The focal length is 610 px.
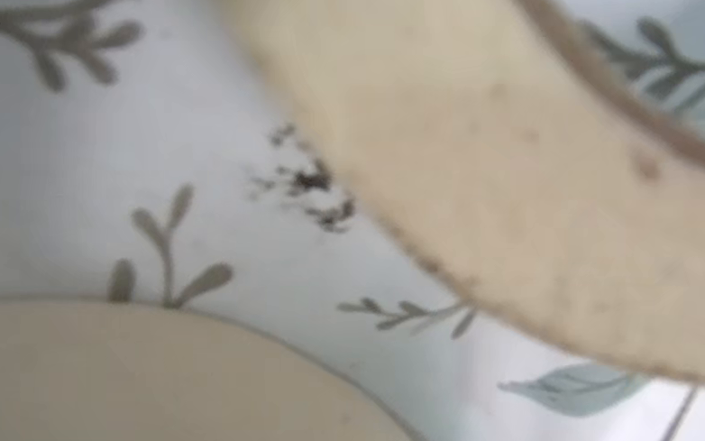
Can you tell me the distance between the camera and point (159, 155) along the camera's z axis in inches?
3.26

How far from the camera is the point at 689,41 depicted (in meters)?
0.083

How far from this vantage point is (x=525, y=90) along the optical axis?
0.156 ft

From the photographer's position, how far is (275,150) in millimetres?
83

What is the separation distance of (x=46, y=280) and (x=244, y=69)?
0.038 m

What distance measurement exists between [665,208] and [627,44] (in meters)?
0.040

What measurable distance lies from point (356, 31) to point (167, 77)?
0.042 metres

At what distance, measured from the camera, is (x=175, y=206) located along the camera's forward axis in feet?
0.277

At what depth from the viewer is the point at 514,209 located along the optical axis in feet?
0.162

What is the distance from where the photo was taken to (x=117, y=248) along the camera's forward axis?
0.085 metres

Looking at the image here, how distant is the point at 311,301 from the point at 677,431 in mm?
67

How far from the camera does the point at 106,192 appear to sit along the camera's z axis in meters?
0.083

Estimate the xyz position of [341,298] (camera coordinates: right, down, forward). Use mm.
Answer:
(-1, 11, 88)

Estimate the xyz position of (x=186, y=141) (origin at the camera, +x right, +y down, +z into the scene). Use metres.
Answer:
(-0.021, -0.009, 0.083)

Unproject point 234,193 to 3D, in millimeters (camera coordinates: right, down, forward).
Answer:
(-15, -3, 84)

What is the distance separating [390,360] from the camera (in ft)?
0.298
